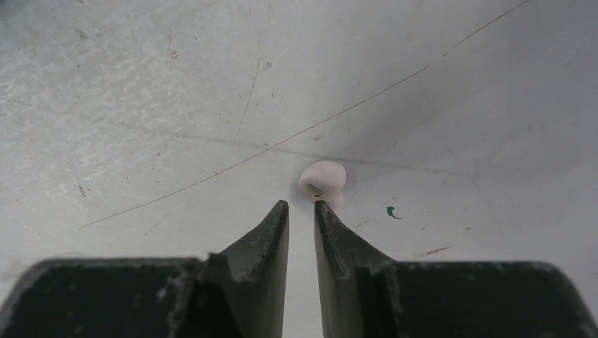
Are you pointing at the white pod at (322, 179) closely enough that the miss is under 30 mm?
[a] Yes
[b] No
a
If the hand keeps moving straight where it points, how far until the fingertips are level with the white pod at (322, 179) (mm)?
13 mm
